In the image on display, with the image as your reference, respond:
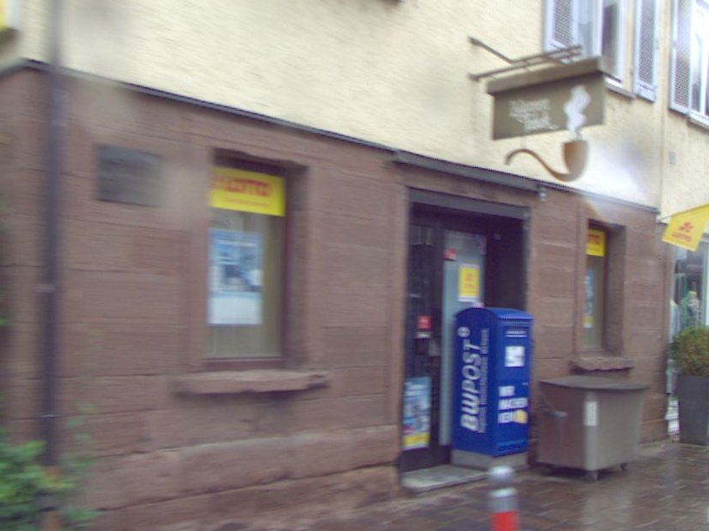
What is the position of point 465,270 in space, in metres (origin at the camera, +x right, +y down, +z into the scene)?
(1.00, 0.05, 7.85)

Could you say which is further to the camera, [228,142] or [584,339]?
[584,339]

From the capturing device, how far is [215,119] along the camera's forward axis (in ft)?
17.3

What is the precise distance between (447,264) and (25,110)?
4307mm

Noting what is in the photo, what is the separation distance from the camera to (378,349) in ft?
21.0

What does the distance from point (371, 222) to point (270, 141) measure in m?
1.13

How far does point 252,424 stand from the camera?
215 inches

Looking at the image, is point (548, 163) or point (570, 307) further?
point (570, 307)

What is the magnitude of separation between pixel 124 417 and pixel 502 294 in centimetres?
430

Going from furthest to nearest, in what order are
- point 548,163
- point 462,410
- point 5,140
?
point 462,410
point 548,163
point 5,140

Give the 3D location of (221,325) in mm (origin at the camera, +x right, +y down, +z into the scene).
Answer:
(-926, 395, 5797)

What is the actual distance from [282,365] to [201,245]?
115 centimetres

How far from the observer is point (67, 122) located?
4516mm

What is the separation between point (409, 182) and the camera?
6679 millimetres

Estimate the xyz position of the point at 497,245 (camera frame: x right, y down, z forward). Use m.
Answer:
(1.34, -0.17, 8.15)

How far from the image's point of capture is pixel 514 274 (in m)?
8.01

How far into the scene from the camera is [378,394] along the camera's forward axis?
20.9 ft

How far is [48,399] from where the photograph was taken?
4.20 meters

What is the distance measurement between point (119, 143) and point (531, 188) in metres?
4.32

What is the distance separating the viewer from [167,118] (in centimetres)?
502

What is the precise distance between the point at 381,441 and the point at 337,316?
1.01 meters

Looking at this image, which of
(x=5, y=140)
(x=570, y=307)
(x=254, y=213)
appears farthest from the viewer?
(x=570, y=307)

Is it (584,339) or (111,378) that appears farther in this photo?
(584,339)
